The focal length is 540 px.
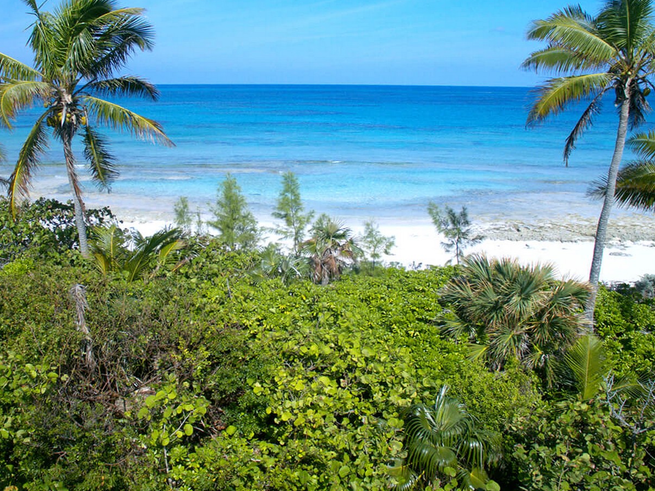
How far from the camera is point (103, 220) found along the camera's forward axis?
12.3m

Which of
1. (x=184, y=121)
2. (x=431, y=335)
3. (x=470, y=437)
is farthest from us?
(x=184, y=121)

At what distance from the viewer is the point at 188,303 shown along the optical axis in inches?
279

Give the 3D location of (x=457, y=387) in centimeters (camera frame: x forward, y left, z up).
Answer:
(677, -151, -167)

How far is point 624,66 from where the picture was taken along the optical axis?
388 inches

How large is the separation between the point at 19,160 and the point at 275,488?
22.7 ft

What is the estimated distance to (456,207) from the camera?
88.8ft

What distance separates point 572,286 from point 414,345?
3.35 m

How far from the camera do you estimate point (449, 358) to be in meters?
7.57

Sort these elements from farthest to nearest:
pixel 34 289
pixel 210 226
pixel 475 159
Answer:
pixel 475 159, pixel 210 226, pixel 34 289

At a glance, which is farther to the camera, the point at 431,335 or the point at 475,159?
the point at 475,159

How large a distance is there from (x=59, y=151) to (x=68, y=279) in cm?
3767

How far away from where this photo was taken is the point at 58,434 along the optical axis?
4.80 metres

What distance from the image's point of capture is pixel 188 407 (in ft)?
15.7

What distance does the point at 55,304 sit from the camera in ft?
21.3

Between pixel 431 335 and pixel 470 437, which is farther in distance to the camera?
pixel 431 335

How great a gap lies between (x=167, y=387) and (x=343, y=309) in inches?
112

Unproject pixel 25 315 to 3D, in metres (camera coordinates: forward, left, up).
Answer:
(6.26, 3.65, -0.85)

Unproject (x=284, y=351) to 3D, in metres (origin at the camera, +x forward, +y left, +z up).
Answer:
(6.24, 0.51, -1.20)

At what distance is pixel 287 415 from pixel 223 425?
1370mm

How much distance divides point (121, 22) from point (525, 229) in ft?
60.4

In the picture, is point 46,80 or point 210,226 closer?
point 46,80

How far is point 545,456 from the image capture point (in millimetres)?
5049
